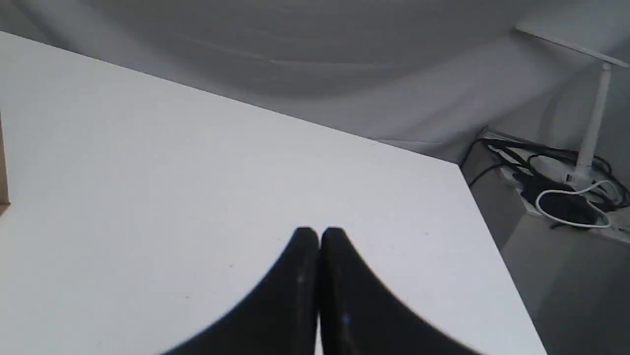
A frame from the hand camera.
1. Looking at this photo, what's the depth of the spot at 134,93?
592 millimetres or so.
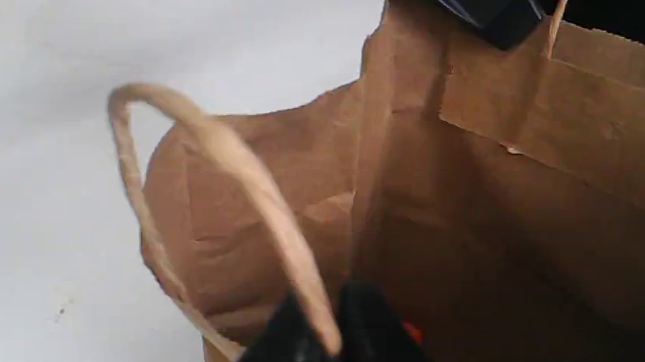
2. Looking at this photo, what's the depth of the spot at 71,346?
510 millimetres or so.
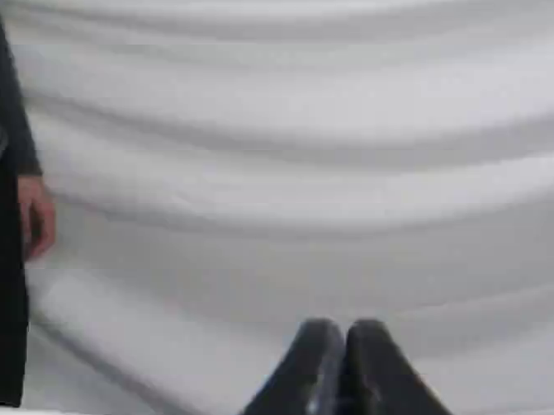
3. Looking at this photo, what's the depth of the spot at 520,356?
837 millimetres or so.
